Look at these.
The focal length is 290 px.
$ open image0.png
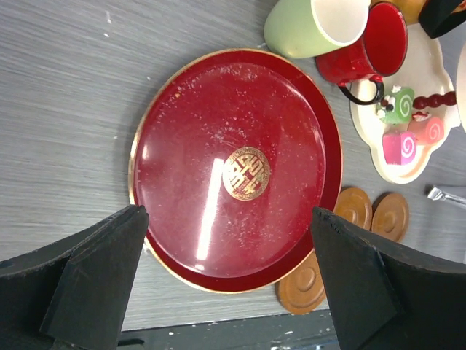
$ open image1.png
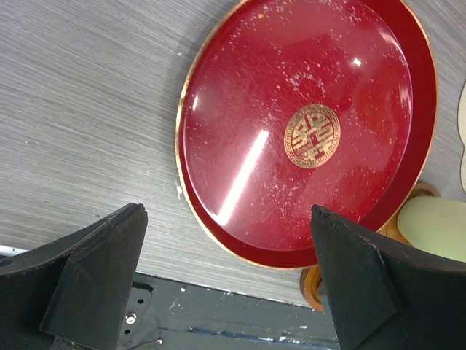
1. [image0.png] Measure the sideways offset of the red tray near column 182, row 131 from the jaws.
5 cm left
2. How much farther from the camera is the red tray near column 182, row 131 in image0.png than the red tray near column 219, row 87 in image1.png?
6 cm
